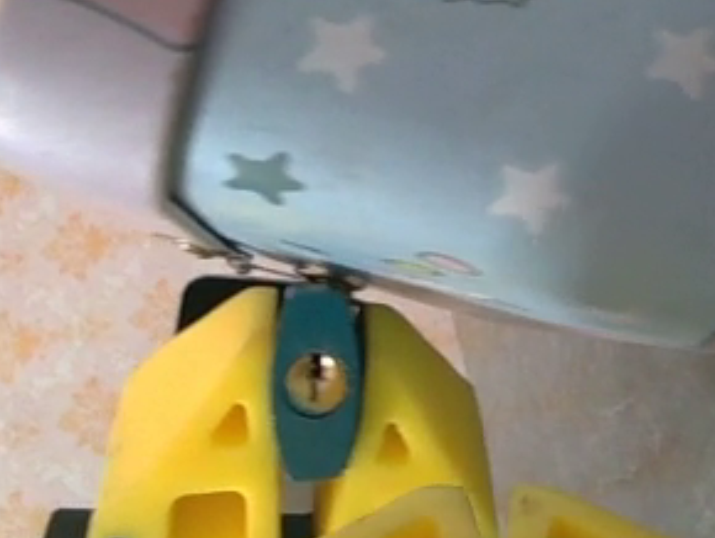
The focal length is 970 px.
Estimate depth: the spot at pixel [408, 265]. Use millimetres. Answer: approx. 95 mm
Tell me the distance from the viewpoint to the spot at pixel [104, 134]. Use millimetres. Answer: approx. 86 mm
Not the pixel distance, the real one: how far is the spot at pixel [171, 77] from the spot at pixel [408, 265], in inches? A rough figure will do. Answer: approx. 1 in
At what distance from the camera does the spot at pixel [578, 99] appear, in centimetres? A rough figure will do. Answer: approx. 8 cm
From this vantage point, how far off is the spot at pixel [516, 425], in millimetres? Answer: approx. 570 mm
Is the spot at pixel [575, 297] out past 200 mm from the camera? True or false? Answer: false
